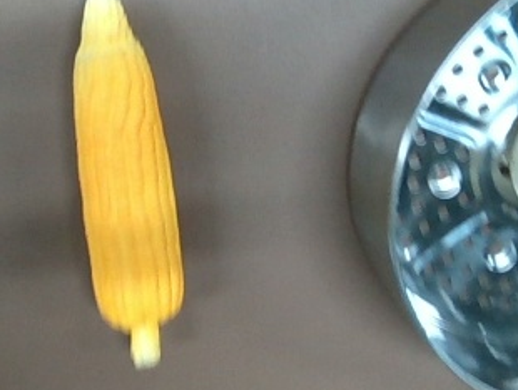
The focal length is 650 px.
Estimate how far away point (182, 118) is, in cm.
35.9
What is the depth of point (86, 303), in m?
0.393
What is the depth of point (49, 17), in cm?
34.1
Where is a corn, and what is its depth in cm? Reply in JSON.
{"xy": [124, 163], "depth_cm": 32.8}
